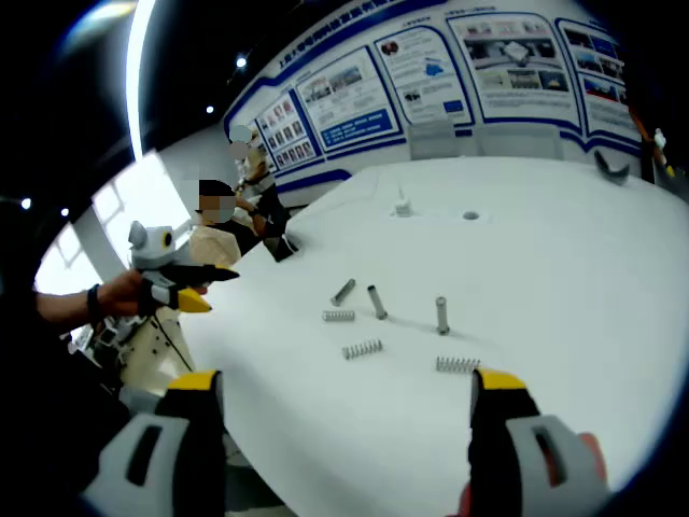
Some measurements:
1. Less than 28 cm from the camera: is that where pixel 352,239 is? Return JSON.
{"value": false}
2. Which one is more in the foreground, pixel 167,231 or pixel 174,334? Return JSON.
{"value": "pixel 167,231"}
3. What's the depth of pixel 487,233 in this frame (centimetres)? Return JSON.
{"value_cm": 37.9}
